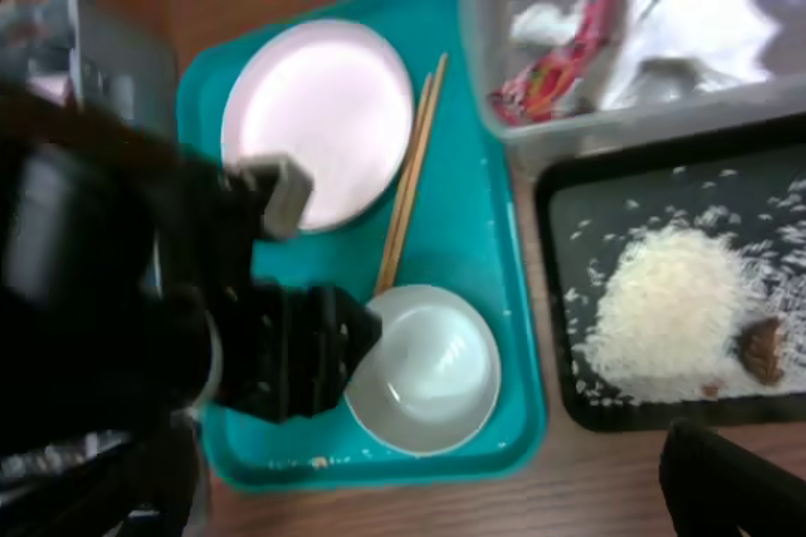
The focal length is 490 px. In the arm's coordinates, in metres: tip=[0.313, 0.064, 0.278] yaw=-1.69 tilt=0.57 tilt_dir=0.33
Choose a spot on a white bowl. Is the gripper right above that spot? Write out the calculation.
White bowl: pixel (423, 388)
Where the gripper would land: (529, 341)
Error right in the picture ≈ -0.084 m
Error up in the picture ≈ -0.040 m
Picture right, in the arm's axes = (cos(yaw), sin(yaw)) = (cos(-1.69), sin(-1.69)) = (-0.119, -0.993)
Picture up, in the arm's axes = (-sin(yaw), cos(yaw)) = (0.993, -0.119)
Move = error right · picture right + error up · picture up = -0.084 · (-0.119, -0.993) + (-0.040) · (0.993, -0.119) = (-0.030, 0.088) m
Goal = tip + move = (0.313, 0.064) + (-0.030, 0.088) = (0.283, 0.152) m
Distance to move = √((-0.030)² + 0.088²) = 0.093 m
Lined up (within 0.02 m)? 0.093 ≥ 0.02, so no
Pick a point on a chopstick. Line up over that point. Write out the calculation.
Chopstick: pixel (433, 82)
Where the gripper would land: (529, 341)
Error right in the picture ≈ -0.079 m
Error up in the picture ≈ 0.214 m
Picture right, in the arm's axes = (cos(yaw), sin(yaw)) = (cos(-1.69), sin(-1.69)) = (-0.119, -0.993)
Picture up, in the arm's axes = (-sin(yaw), cos(yaw)) = (0.993, -0.119)
Move = error right · picture right + error up · picture up = -0.079 · (-0.119, -0.993) + 0.214 · (0.993, -0.119) = (0.222, 0.053) m
Goal = tip + move = (0.313, 0.064) + (0.222, 0.053) = (0.535, 0.117) m
Distance to move = √(0.222² + 0.053²) = 0.228 m
Already lined up (within 0.02 m)? 0.228 ≥ 0.02, so no
